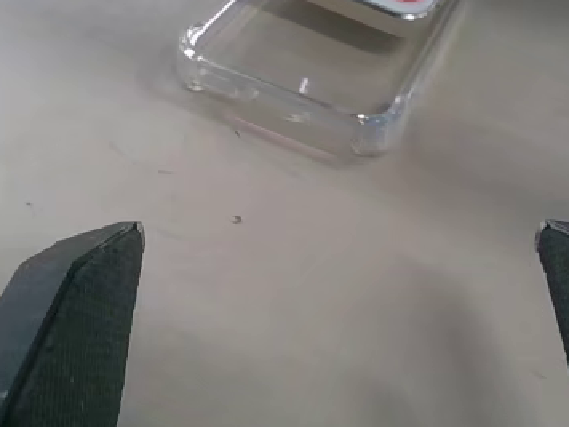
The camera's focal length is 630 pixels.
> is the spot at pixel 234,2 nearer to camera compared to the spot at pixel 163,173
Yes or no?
no
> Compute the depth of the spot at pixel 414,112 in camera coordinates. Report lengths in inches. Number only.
6.3
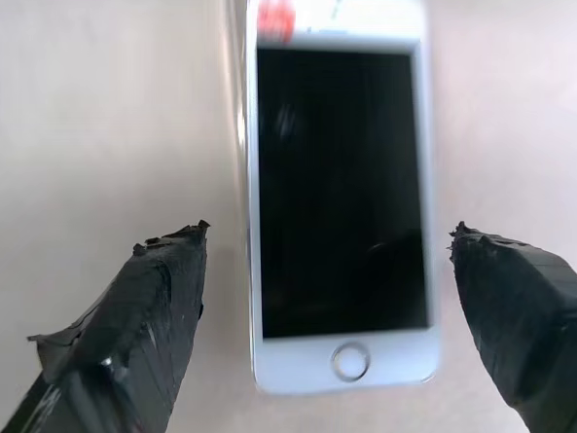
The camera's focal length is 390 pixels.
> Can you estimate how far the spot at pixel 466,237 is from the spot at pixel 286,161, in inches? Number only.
2.0
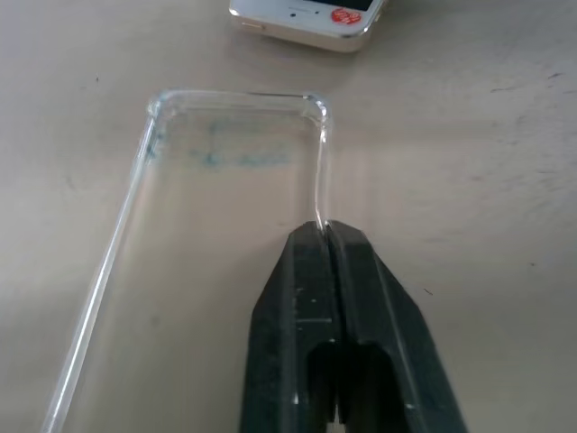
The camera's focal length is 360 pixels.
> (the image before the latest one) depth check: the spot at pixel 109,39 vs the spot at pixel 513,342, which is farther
spot at pixel 109,39
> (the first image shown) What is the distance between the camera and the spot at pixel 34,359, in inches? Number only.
2.4
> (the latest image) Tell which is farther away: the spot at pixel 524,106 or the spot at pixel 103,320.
spot at pixel 524,106
